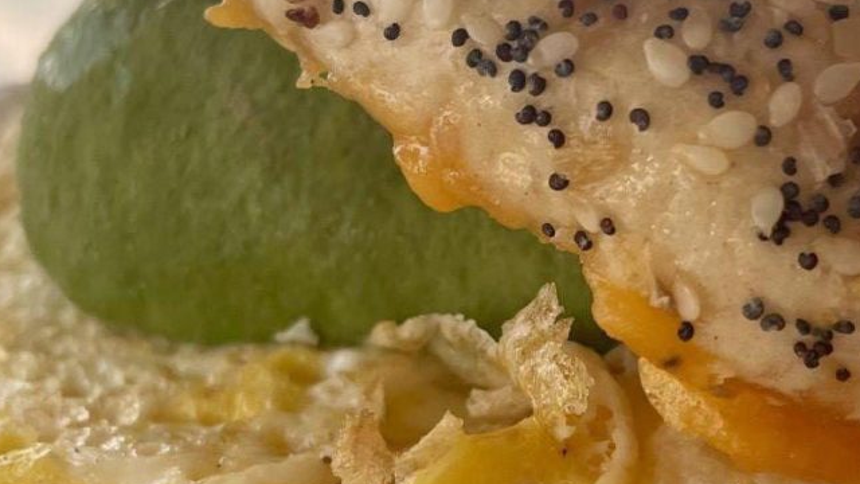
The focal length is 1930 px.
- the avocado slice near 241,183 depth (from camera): 163 mm.
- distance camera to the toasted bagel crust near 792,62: 141 mm.
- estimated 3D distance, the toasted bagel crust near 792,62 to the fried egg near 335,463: 47 mm.
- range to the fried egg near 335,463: 149 mm.
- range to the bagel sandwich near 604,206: 139 mm.
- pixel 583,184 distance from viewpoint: 140 mm.
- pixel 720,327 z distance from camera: 138 mm.
